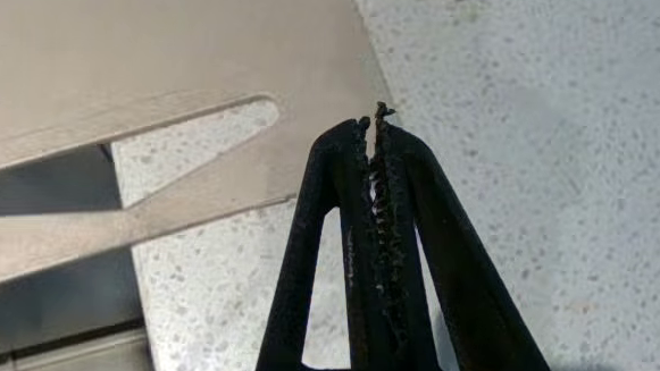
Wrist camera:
**distance camera the point at (613, 154)
(in centimetres)**
31.9

**distance camera the point at (598, 8)
(in centimetres)**
34.4

**distance camera the point at (207, 315)
(in centimetres)**
29.6

**distance camera the point at (123, 95)
(in centimetres)**
31.8

